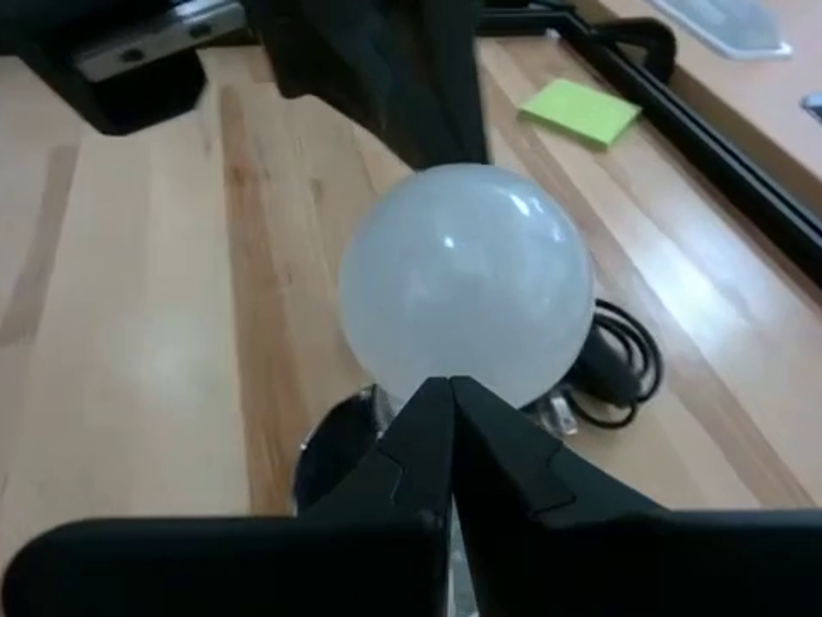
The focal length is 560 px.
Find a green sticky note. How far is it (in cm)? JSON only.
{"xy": [593, 113], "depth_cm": 43.8}
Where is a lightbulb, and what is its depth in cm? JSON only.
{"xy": [464, 264], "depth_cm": 12.0}
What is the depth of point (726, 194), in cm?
38.4
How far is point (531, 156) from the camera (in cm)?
39.8
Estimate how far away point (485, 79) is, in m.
0.473
